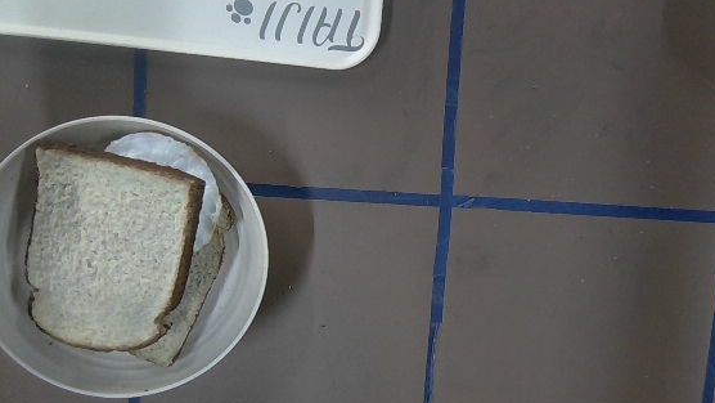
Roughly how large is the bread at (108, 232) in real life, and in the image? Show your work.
Actual size ≈ 14.4 cm
Opposite edges: (89, 348), (121, 158)
Size in pixels = √((121 - 89)² + (348 - 158)²) = 193 px
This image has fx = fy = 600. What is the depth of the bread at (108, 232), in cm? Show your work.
Depth = focal length × actual size / size in pixels = 600 × 14.4 / 193 = 44.8 cm
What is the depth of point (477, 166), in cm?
47.8
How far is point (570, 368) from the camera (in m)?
0.502
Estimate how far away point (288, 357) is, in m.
0.494
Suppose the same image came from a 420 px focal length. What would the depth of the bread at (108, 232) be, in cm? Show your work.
Depth = focal length × actual size / size in pixels = 420 × 14.4 / 193 = 31.3 cm
